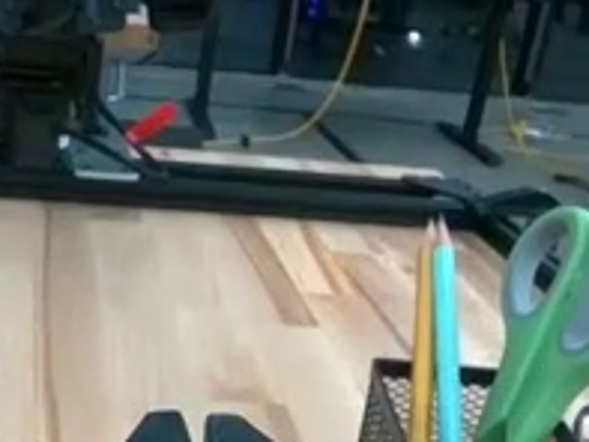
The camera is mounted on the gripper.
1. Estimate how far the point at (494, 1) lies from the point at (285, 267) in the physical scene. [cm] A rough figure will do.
430 cm.
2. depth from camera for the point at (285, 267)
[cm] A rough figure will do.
69 cm.
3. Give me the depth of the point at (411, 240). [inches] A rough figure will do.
31 in.
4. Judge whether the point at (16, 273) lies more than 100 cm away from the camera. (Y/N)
N.
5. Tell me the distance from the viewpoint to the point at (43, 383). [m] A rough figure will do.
0.47 m.
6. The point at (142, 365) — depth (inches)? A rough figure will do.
20 in.
